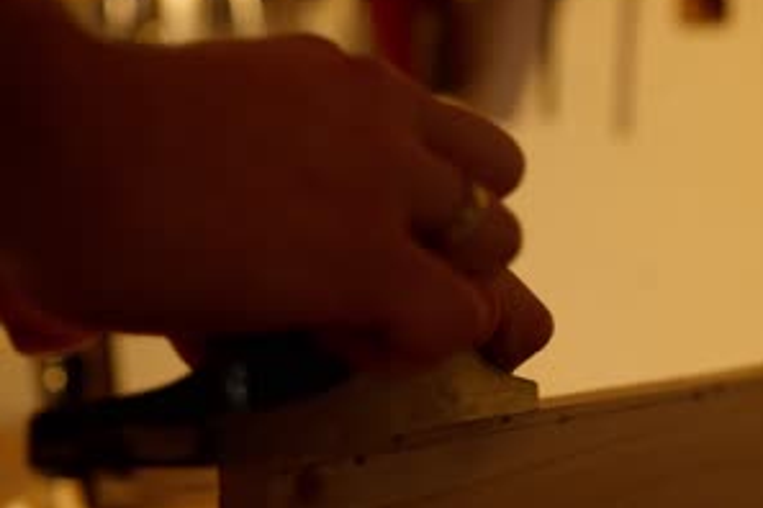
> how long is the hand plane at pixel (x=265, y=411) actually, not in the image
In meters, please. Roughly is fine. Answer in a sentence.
I'd guess 0.15 m.
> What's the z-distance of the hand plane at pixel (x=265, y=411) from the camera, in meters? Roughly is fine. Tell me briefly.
Around 0.60 m.
